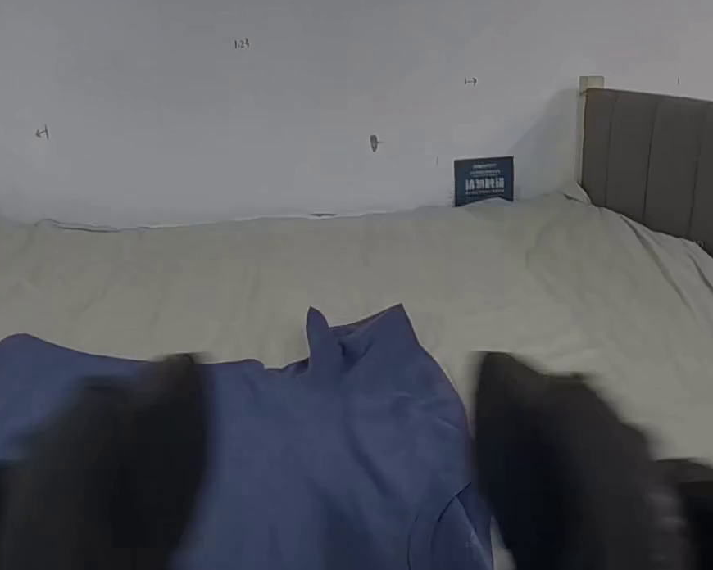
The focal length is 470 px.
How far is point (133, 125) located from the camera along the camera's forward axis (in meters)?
1.126

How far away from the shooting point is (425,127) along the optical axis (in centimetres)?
118.5

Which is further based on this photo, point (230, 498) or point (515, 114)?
point (515, 114)

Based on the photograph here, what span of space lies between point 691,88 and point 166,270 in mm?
1611

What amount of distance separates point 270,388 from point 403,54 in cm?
92.8

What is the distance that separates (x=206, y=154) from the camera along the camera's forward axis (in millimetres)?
1174

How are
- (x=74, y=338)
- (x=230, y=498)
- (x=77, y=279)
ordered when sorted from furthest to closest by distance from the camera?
1. (x=77, y=279)
2. (x=74, y=338)
3. (x=230, y=498)

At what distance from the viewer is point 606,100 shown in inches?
38.76

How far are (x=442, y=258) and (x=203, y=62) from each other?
0.790 metres

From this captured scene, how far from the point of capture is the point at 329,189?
1238 millimetres

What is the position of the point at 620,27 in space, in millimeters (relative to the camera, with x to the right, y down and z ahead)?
(805, -710, 1083)

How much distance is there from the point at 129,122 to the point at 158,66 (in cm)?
17.8

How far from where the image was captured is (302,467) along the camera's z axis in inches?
18.03

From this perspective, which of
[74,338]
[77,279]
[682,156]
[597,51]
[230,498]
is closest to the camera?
[230,498]

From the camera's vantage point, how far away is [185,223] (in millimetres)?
1254

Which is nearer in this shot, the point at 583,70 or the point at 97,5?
the point at 97,5

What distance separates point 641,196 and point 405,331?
0.650 meters

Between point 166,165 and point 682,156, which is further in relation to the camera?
point 166,165

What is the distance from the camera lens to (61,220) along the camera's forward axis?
4.035ft

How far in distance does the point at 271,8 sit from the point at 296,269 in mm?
688

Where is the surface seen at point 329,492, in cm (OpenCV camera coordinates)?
(-2.4, 20.2, 42.8)

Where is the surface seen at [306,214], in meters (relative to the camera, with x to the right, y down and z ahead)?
(-0.136, -0.192, 1.265)

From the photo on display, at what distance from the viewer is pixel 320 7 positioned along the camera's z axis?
1030mm
